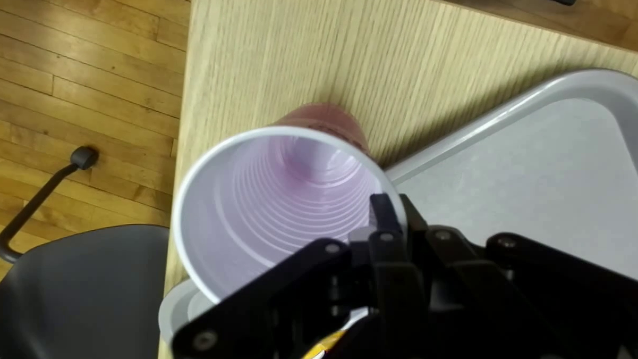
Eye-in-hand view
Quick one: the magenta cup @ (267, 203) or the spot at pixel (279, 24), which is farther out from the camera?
spot at pixel (279, 24)

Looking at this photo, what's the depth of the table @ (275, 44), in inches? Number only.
10.2

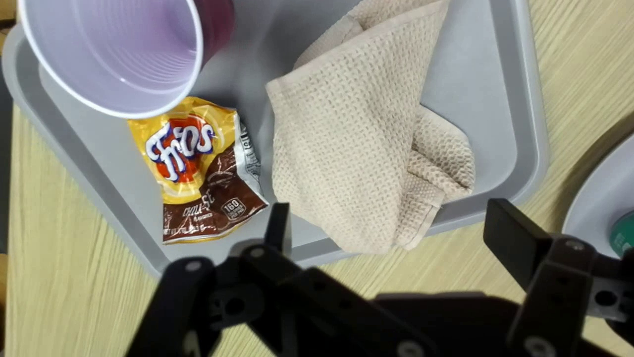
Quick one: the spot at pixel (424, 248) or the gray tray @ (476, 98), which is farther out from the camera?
spot at pixel (424, 248)

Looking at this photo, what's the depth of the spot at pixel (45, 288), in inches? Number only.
17.6

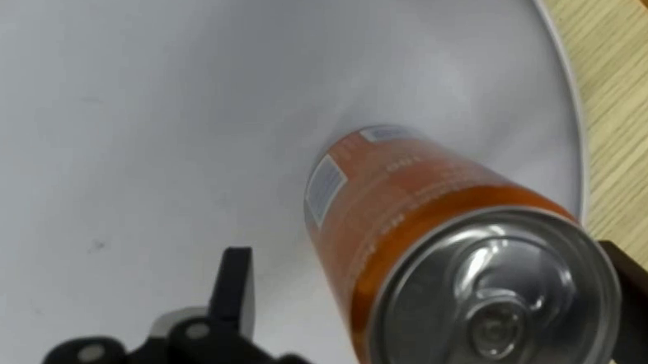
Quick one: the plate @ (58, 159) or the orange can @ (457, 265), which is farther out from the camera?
plate

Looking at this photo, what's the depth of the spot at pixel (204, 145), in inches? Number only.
8.4

